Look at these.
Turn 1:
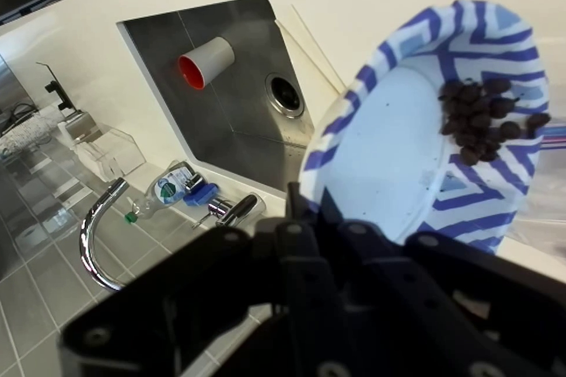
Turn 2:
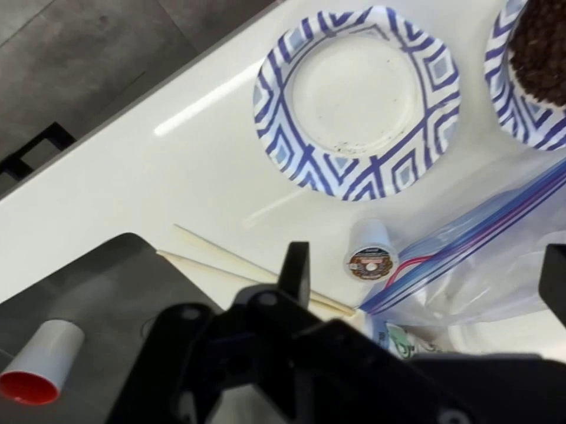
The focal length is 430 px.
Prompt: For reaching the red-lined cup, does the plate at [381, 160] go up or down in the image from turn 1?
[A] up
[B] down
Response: [A] up

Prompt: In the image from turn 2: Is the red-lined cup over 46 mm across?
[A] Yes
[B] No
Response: [A] Yes

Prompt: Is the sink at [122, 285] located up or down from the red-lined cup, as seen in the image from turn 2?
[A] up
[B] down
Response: [A] up

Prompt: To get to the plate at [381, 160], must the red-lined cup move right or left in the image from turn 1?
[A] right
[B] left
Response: [A] right

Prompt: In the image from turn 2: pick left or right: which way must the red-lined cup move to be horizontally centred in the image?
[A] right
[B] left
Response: [A] right

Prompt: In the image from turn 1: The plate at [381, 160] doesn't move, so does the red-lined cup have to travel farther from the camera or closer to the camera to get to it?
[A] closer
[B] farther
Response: [A] closer

